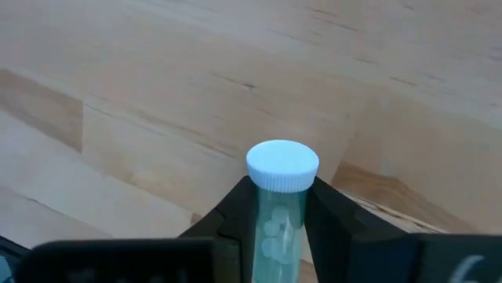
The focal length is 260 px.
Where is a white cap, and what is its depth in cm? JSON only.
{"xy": [282, 164], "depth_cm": 9.1}
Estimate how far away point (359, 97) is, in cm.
9.5
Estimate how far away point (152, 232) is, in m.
0.146
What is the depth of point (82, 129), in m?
0.132
